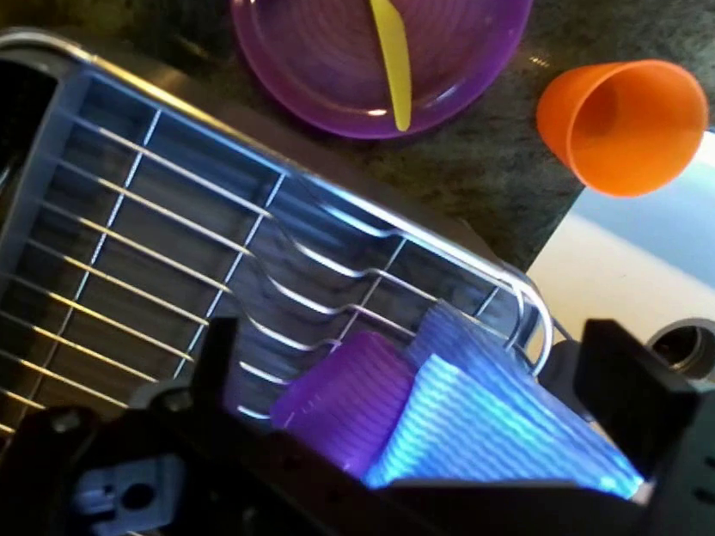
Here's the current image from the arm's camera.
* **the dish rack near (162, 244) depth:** 41.1cm
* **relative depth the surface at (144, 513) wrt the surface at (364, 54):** -30.4cm
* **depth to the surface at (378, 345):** 39.9cm
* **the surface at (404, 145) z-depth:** 44.7cm
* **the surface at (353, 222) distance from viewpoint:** 39.7cm
